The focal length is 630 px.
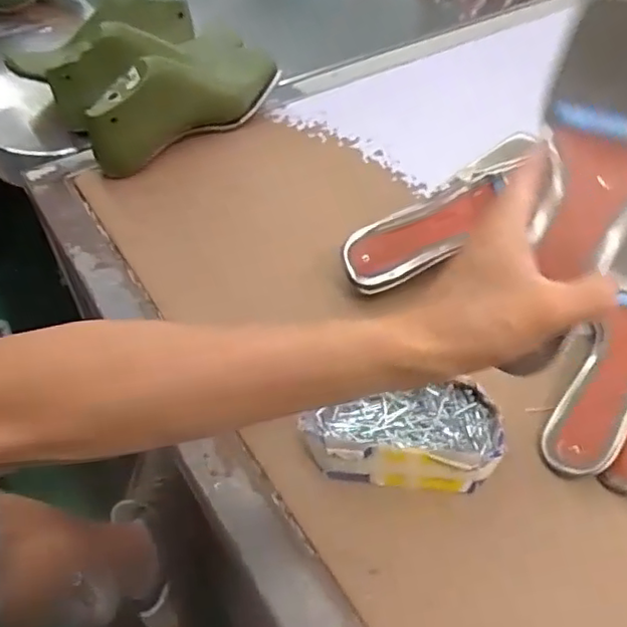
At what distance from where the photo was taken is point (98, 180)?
66.0 centimetres

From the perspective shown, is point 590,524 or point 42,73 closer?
point 590,524

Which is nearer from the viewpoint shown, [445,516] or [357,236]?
[445,516]

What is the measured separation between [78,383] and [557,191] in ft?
0.946

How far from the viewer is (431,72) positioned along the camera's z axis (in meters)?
0.865

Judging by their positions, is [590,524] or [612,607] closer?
[612,607]

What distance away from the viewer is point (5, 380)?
30.1 cm

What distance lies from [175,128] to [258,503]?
17.25 inches

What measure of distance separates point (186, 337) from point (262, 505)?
0.492 feet

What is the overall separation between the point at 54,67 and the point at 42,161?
104mm

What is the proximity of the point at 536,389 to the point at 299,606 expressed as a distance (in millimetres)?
230

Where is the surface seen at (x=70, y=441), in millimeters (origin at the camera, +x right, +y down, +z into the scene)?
(-120, 63, 311)

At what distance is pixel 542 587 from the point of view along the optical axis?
374 millimetres

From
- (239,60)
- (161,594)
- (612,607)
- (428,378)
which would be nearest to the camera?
(428,378)

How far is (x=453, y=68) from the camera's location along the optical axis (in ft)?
2.876

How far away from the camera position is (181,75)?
65.2 centimetres

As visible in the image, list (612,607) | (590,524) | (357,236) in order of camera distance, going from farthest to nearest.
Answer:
1. (357,236)
2. (590,524)
3. (612,607)

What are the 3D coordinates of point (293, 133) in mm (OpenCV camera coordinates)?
(-22, -206, 720)

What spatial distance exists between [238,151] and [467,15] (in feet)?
1.854

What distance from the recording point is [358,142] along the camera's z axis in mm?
707

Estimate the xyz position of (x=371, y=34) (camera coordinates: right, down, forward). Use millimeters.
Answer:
(125, -605, 1367)

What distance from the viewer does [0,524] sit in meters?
0.445

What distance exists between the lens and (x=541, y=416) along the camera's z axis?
1.492 ft
